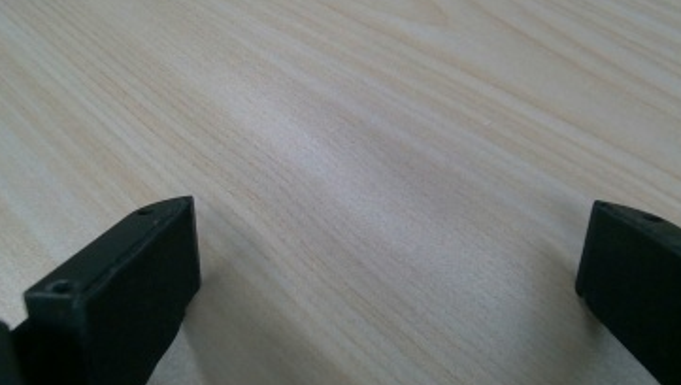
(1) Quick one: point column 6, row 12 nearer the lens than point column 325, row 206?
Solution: No
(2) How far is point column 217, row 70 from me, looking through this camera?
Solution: 13.6 cm
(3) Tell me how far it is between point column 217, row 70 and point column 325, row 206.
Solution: 6.2 cm
